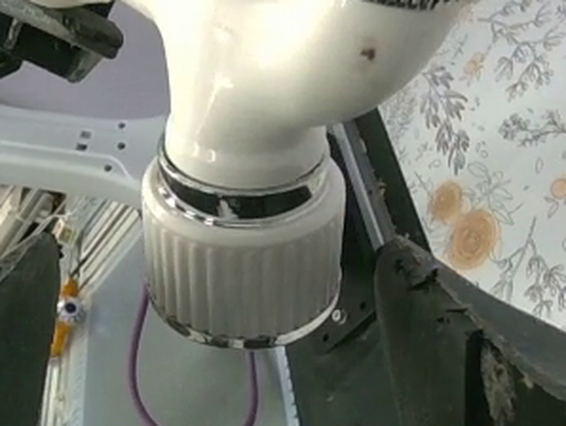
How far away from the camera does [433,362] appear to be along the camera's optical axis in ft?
0.366

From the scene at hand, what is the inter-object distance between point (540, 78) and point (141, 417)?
46.9 centimetres

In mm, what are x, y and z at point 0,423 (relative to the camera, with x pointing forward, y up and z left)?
(108, -31, 41)

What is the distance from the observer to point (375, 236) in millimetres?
546

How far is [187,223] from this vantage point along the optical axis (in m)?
0.147

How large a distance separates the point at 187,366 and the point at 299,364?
176 mm

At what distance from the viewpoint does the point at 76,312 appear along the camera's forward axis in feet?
3.175

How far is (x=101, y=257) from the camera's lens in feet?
3.303

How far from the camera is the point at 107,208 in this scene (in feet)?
3.501

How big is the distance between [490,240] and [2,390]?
39.3 centimetres

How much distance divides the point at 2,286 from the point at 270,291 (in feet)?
0.185

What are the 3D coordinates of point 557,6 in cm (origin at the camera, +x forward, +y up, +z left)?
(49.0, 13.5, -17.8)

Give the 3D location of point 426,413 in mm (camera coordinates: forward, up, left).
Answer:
(116, -30, -21)

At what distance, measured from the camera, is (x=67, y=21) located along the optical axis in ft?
0.542

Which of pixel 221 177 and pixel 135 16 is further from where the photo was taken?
pixel 135 16

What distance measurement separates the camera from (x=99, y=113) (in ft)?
2.801

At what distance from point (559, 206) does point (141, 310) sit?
1.654 feet

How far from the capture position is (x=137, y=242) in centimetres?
91.5

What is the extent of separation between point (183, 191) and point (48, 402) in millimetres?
910
